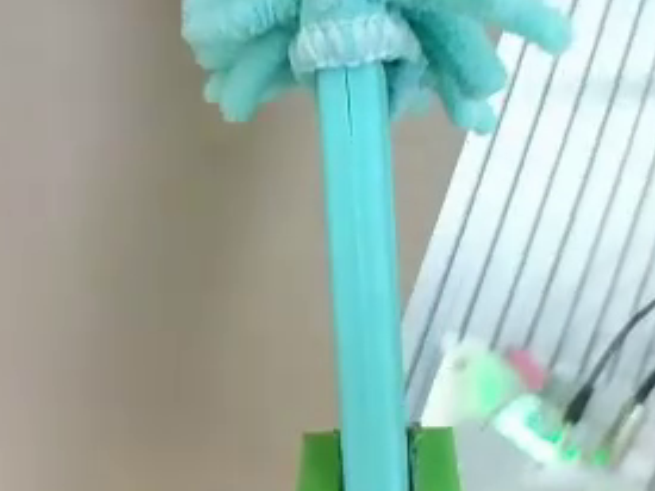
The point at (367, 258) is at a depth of 0.124 metres.
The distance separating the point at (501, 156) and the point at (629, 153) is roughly 0.116 metres.
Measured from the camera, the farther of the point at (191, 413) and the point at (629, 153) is the point at (629, 153).
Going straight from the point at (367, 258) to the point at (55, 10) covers 0.379 metres.
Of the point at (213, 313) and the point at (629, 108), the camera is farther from the point at (629, 108).
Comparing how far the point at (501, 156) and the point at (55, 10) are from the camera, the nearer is the point at (55, 10).
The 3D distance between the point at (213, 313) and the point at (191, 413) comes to 0.062 metres.
